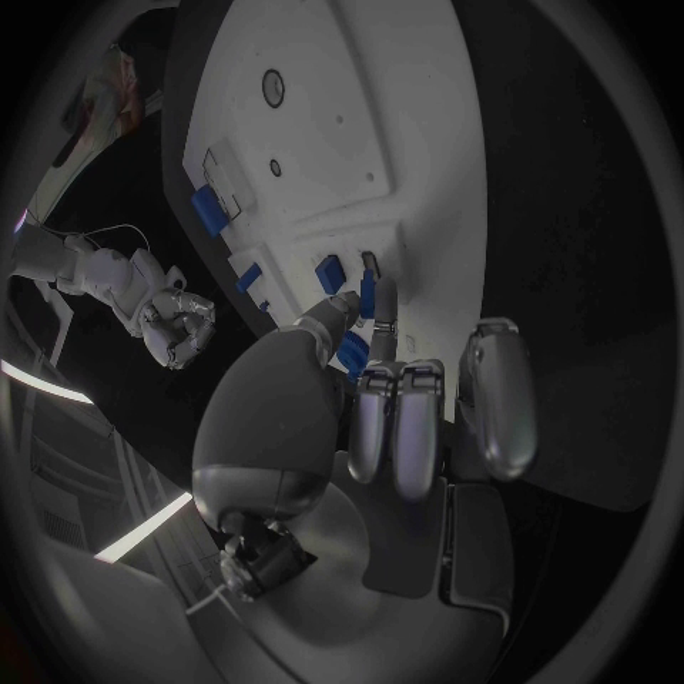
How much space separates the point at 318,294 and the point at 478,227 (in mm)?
170

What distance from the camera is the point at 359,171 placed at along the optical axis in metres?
0.091

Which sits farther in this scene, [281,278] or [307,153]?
[281,278]

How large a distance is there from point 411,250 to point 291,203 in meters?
0.098

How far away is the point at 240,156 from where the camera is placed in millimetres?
139

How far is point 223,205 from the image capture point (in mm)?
192

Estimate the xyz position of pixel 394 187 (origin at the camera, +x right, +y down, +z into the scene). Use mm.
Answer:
(27, -69, 92)

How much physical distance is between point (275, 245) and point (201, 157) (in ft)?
0.517

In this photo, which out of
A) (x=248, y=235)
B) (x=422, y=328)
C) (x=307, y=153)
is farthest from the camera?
(x=248, y=235)

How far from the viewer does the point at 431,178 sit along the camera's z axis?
0.263ft

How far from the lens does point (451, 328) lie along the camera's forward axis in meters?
0.135

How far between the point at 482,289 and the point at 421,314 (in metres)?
0.052

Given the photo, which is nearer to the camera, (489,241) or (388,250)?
(489,241)

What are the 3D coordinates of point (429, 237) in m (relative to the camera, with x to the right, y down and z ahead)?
(0.051, -0.050, 0.102)

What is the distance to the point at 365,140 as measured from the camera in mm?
77

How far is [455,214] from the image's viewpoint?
0.278ft

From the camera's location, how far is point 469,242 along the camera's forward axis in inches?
3.51

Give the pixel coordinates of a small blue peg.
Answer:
(365, 298)
